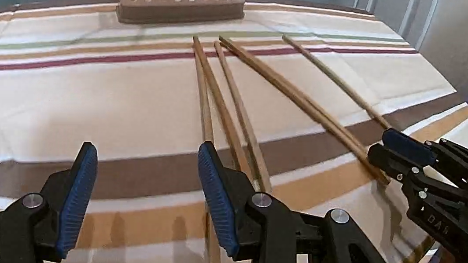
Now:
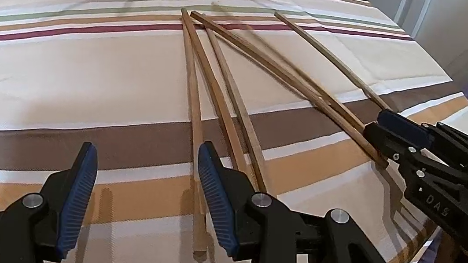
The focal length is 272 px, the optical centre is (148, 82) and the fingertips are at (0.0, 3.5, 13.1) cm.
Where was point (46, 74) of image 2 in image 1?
[66, 104]
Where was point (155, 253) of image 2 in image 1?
out of view
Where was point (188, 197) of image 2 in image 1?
[201, 222]
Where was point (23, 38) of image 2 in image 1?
[41, 67]
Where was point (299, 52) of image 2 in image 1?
[306, 76]
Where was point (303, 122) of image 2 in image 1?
[309, 147]
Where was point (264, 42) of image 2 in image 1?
[272, 68]
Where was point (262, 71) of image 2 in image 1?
[272, 95]
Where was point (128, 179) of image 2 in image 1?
[142, 207]
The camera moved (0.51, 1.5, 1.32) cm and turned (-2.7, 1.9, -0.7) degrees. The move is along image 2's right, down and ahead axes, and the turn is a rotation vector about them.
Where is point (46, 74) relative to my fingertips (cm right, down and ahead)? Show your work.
Match in image 1: (66, 104)
Lens distortion: too large to triangulate
Depth by eye: about 21.2 cm
Right of the camera: about -8.3 cm
Down from the camera: about -0.7 cm
Offset = (right, down, depth) - fingertips = (-8.3, -0.7, 21.2) - (0.0, 3.5, 13.1) = (-8.3, -4.2, 8.1) cm
Between the fingers? no
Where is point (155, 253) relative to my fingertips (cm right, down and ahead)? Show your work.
Match in image 1: out of view, so can't triangulate
Depth by eye: about 11.5 cm
Right of the camera: about 0.4 cm
Down from the camera: about 8.5 cm
Offset = (right, down, depth) - fingertips = (0.4, 8.5, 11.5) - (0.0, 3.5, 13.1) = (0.4, 5.0, -1.6) cm
Between the fingers? no
